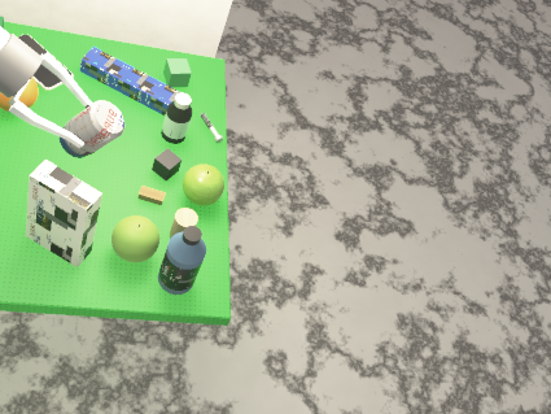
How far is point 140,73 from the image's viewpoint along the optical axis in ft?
5.093

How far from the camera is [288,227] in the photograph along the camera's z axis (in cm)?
226.7

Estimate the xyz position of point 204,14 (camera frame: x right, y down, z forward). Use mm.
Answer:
(-166, -449, 1781)

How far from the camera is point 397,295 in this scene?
2.240 m

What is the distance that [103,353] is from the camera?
189.6 cm

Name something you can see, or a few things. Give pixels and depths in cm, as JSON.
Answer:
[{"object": "block", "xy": [176, 73], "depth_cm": 157.2}, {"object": "bottle", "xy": [182, 261], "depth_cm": 125.1}]

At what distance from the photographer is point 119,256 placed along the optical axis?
1.315 metres

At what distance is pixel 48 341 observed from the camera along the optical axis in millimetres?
1875

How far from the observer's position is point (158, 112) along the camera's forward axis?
1552 mm

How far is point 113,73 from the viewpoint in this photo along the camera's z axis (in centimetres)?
153.2

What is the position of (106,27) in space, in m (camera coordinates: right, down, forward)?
(-0.394, -0.420, 1.800)
